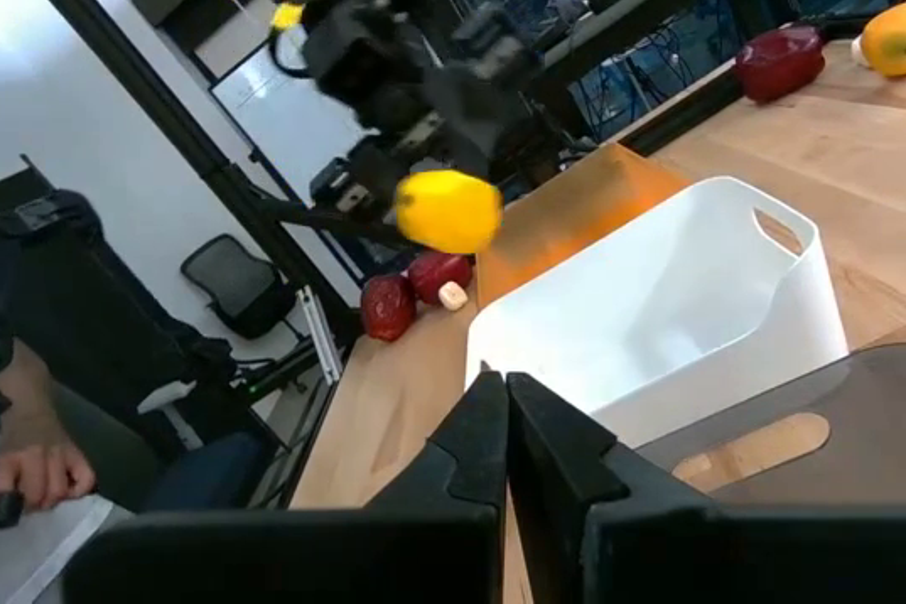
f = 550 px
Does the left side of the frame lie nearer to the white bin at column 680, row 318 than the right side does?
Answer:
No
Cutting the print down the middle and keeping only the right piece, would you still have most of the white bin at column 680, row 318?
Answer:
Yes
